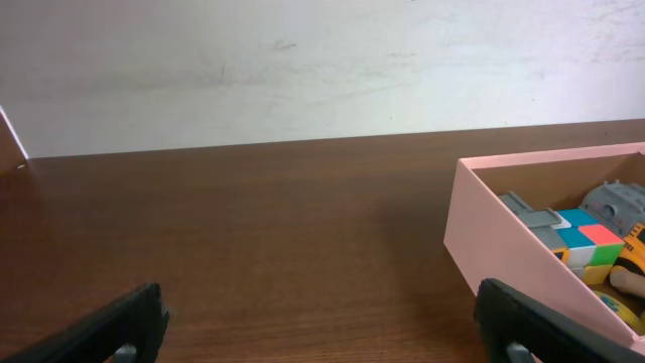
Say the depth of the surface at (410,47). [mm]
=> 556mm.
Distance of the pale wall located at (303,61) from the lens (mm)?
=> 561mm.
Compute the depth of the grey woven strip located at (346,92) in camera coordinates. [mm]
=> I'd need a view that shows the grey woven strip, and this one doesn't.
Which one's nearer, the surface at (264,79) or the surface at (505,309)?
=> The surface at (505,309).
